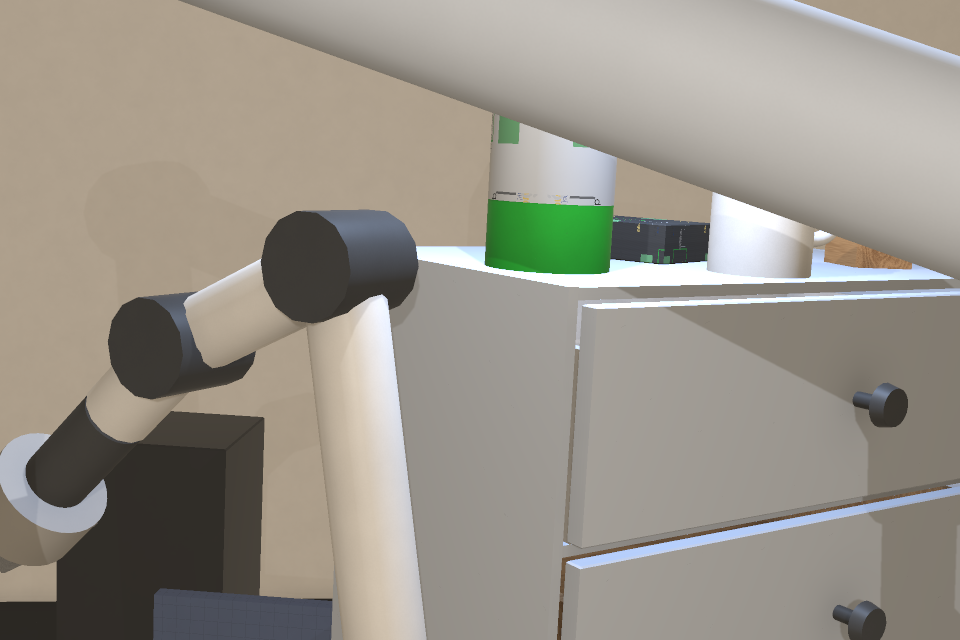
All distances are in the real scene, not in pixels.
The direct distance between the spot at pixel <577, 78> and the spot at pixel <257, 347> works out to 356 mm.
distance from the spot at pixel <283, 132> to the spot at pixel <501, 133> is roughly 2916 mm
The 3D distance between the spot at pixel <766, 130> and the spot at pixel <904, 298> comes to 470 mm.
